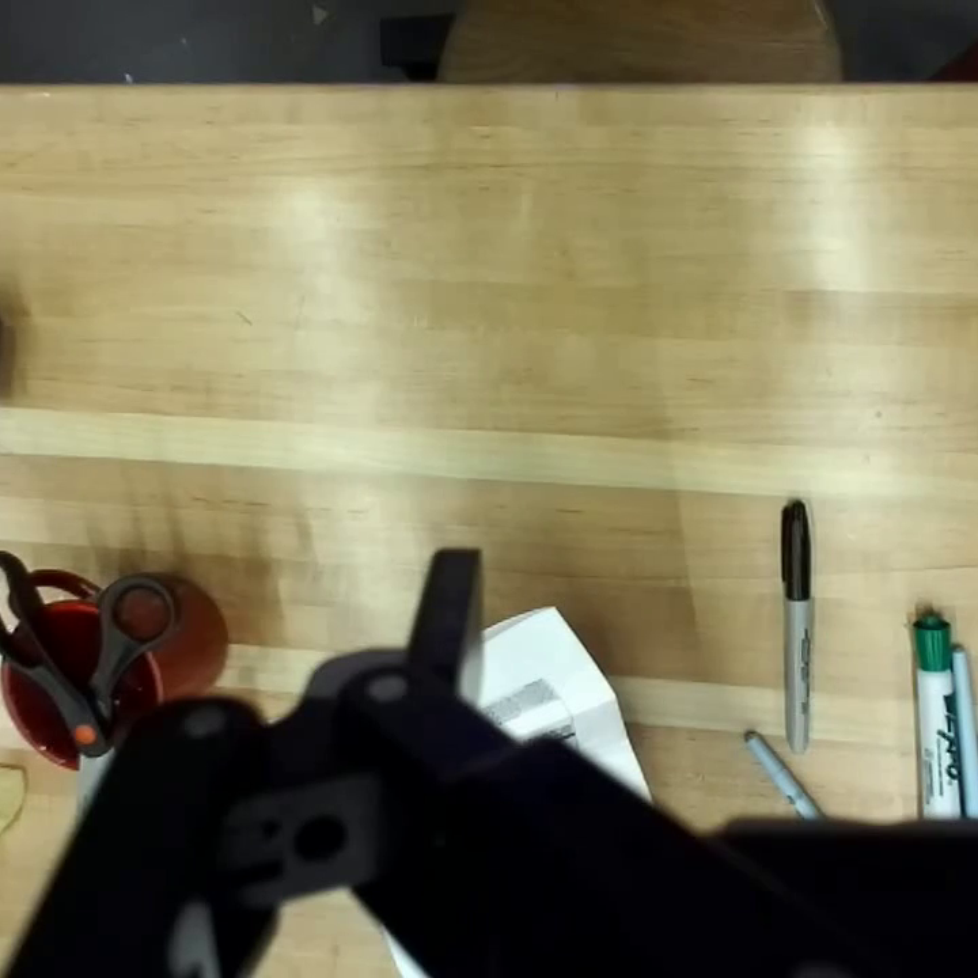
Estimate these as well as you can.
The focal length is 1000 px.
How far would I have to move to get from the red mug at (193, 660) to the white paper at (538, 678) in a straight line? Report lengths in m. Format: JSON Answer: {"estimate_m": 0.216}
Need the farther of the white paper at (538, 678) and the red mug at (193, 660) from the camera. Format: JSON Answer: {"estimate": "red mug"}
